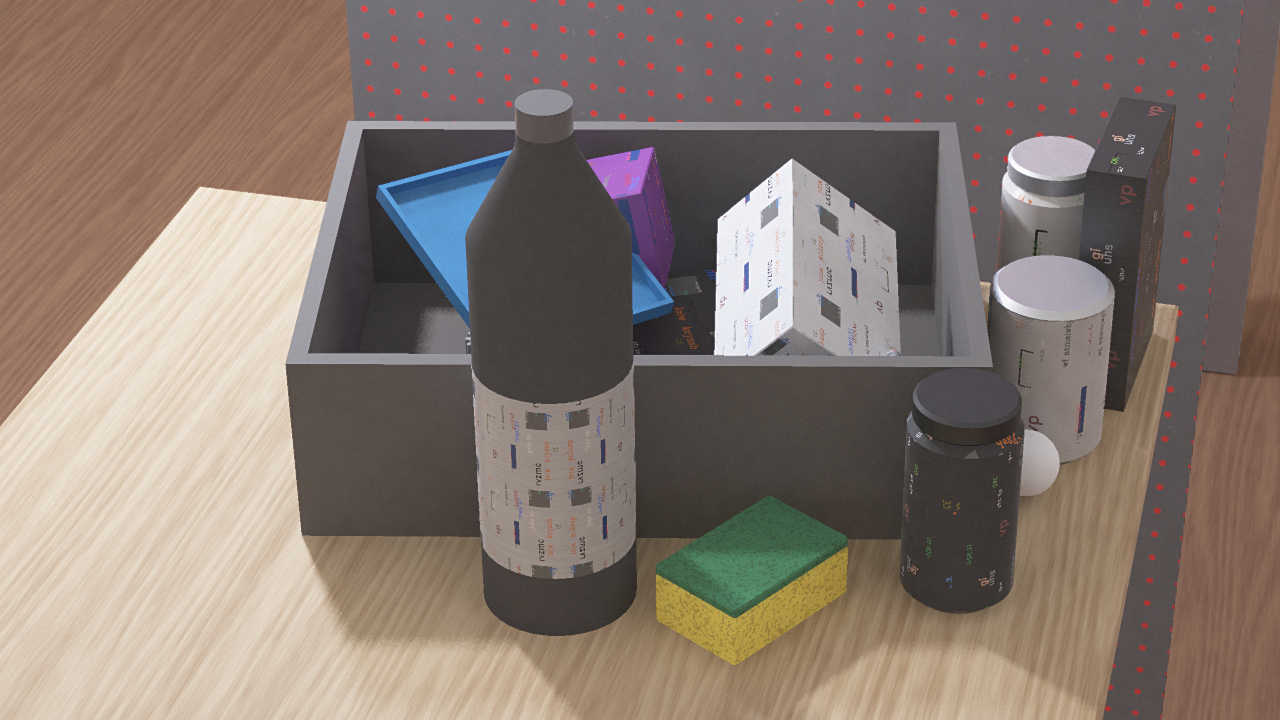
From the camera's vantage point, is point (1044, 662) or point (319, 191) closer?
point (1044, 662)

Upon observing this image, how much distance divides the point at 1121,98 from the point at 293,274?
57.2cm

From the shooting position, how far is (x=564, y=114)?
1398 mm

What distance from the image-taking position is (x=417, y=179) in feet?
5.557

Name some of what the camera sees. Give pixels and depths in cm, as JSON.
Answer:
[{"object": "can", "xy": [1054, 346], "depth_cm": 162.0}, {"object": "bottle", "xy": [553, 383], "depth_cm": 144.5}]

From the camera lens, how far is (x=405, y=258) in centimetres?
185.0

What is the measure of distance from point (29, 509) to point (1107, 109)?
0.928 meters

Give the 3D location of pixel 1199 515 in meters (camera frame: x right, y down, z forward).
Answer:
(0.595, 0.165, 2.914)

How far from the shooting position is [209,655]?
4.997 feet

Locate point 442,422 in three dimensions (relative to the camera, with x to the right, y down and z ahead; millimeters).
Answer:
(-113, 36, 1573)

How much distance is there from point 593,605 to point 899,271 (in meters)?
0.423

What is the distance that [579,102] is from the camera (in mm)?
2259

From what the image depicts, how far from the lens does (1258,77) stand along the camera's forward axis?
9.661 ft

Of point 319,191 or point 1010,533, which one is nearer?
point 1010,533

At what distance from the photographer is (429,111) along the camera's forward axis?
7.549ft

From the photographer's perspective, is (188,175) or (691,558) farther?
(188,175)

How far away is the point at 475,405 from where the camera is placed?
1489 mm

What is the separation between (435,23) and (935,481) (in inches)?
35.20
